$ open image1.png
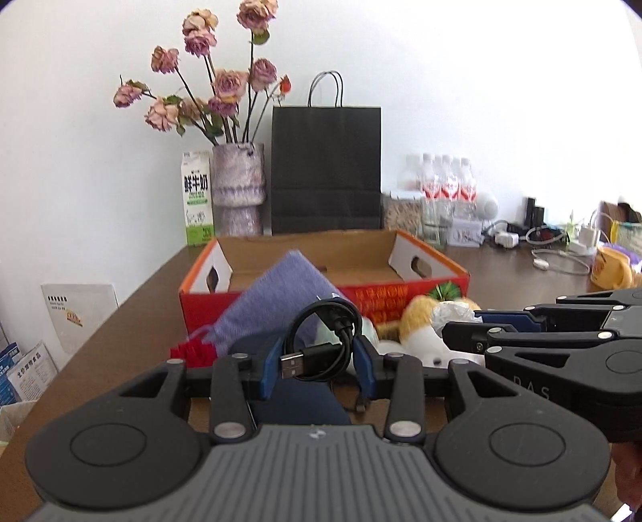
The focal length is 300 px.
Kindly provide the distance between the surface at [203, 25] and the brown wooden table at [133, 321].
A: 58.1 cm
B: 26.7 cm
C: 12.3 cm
A
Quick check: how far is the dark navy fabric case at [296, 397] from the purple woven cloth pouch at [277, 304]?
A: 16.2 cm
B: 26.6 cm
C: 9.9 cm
C
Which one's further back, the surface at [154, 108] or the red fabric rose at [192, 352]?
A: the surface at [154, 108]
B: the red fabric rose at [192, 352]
A
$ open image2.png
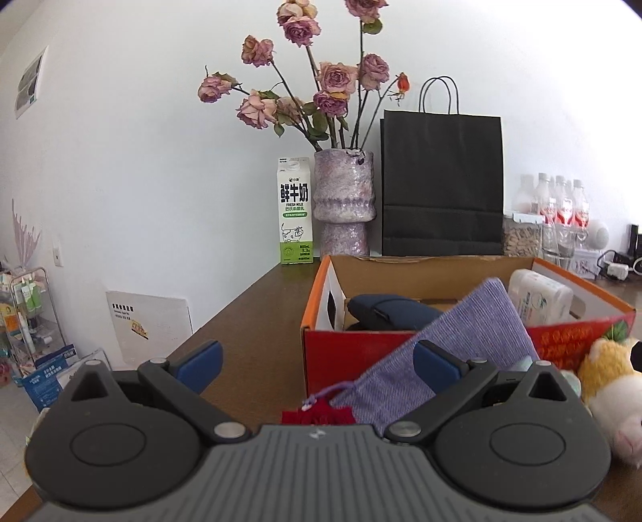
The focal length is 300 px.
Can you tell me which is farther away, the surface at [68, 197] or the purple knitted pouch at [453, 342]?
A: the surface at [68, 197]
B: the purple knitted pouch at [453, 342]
A
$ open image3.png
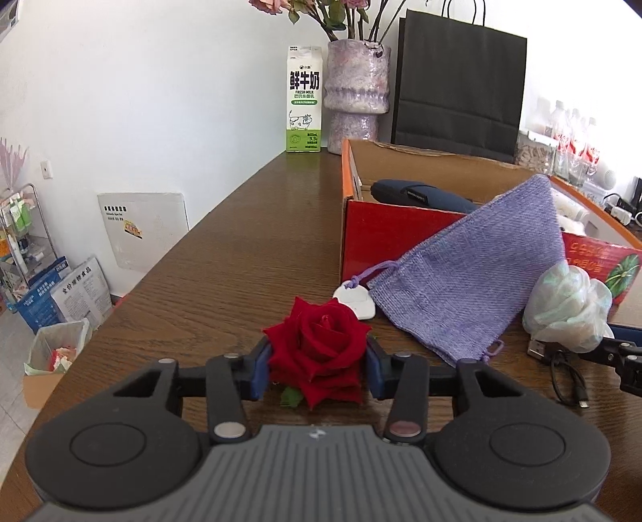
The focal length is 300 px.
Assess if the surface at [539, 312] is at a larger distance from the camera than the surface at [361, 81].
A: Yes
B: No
B
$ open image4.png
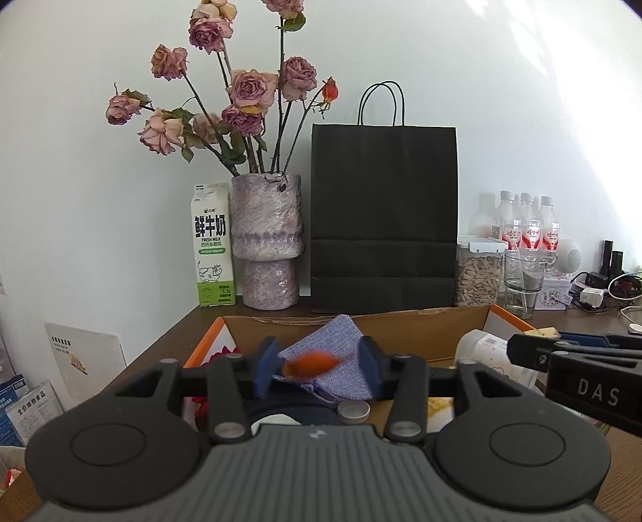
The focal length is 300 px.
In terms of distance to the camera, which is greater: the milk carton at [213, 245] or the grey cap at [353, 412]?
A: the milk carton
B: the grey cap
A
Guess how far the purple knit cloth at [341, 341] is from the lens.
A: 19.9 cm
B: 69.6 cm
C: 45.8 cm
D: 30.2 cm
D
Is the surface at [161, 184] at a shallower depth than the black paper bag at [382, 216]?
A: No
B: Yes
A
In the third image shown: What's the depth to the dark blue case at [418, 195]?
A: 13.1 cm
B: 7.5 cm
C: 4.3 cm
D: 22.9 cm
D
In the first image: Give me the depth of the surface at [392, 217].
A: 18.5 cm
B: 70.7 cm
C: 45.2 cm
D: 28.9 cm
B
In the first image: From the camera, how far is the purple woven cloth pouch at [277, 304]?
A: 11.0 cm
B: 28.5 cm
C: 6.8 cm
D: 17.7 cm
B
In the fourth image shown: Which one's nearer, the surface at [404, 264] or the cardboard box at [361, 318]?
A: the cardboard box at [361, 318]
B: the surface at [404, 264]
A
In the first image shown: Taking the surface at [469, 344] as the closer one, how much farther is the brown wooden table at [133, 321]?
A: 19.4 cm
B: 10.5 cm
A
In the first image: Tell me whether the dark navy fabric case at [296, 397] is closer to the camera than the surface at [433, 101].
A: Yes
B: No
A
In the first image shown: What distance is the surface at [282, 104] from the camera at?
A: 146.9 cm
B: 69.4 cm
B
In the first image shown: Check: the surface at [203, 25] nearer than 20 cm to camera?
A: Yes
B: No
B
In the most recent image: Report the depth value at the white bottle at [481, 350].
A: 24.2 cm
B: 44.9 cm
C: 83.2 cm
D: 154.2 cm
A
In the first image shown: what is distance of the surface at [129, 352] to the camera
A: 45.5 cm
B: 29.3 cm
B
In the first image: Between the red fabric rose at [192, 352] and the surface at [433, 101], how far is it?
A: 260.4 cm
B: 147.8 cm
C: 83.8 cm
C
